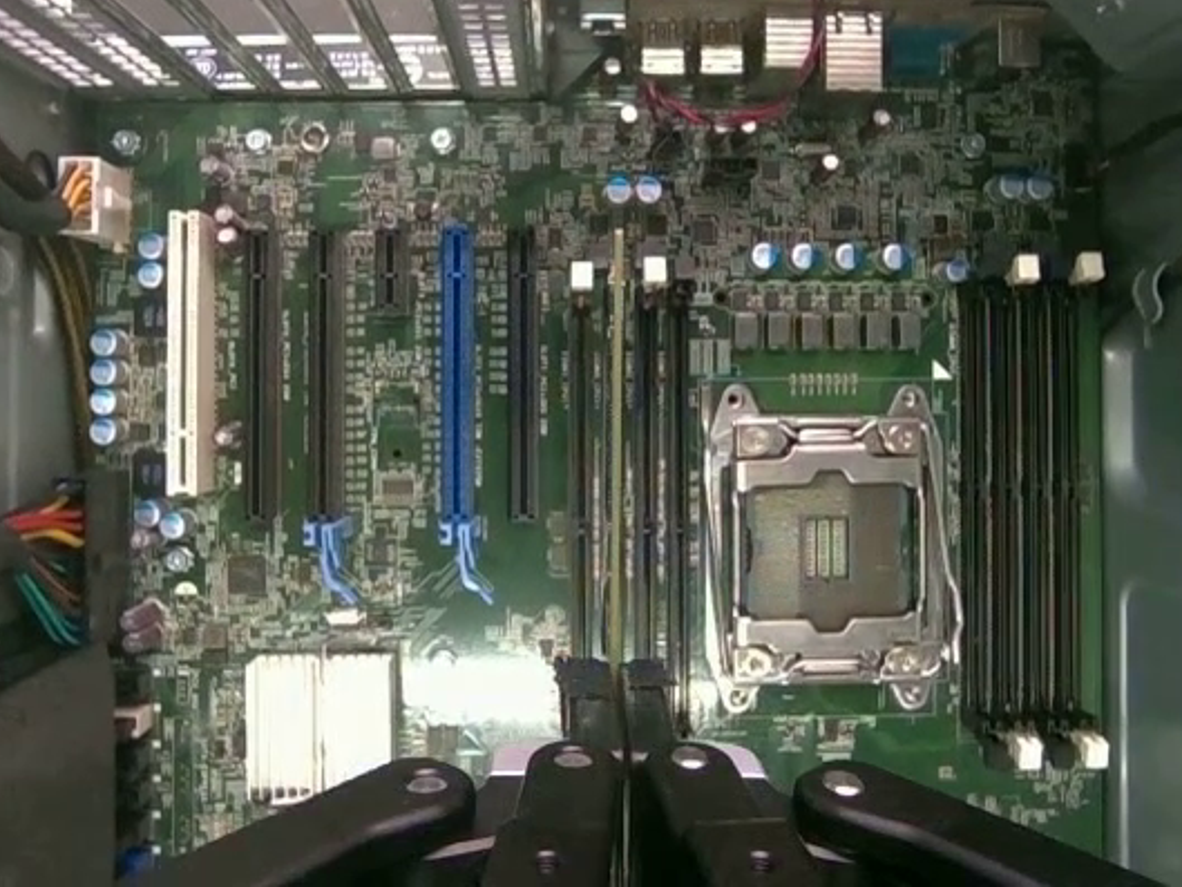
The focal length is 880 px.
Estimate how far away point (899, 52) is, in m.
0.276
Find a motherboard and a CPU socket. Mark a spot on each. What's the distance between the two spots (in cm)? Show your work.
Motherboard: at (506, 389), depth ~ 27.9 cm
CPU socket: at (832, 586), depth ~ 27.7 cm
Gap in the image plane ~ 12.0 cm
Depth gap = 27.9 - 27.7 = 0.2 cm
Distance = sqrt(gap in the image plane**2 + depth gap**2) = sqrt(12.0**2 + 0.2**2) = 12.0 cm
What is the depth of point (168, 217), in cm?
26.4
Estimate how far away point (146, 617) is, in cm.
27.0
